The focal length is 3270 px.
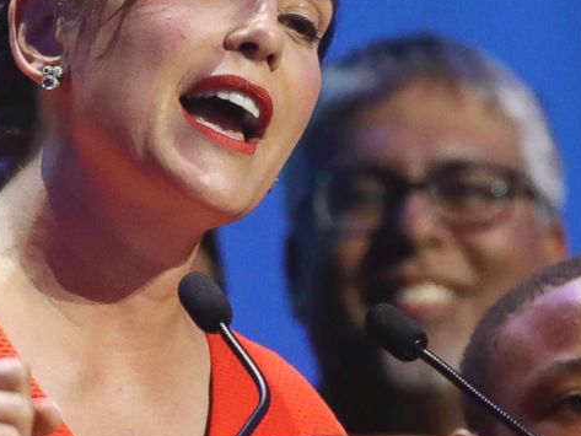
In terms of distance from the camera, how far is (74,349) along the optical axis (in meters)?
3.53

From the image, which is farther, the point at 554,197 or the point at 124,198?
the point at 554,197

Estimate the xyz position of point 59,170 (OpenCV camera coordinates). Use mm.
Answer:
(-260, -54, 3673)

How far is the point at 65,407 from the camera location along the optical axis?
3.40m

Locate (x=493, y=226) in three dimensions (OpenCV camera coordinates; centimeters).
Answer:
(42, 2, 679)

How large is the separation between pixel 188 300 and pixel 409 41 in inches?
131

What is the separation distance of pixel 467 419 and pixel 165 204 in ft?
6.26

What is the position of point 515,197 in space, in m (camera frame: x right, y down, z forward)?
(0.47, -0.04, 6.88)

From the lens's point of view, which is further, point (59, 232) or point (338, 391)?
point (338, 391)

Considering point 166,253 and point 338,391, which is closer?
point 166,253

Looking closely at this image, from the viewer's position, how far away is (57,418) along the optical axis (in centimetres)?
245

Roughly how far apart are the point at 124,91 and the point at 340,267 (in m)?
3.10

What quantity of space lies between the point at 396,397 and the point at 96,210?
10.2 ft

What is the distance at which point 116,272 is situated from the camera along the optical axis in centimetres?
364

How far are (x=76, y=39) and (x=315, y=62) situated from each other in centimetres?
30

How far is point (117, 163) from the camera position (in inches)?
140

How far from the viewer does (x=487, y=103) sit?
22.6 ft

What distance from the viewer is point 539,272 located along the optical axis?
17.7 feet

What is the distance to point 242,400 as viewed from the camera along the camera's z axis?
383 centimetres

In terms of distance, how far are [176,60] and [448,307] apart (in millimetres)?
3178

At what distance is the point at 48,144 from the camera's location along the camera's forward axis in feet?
12.3
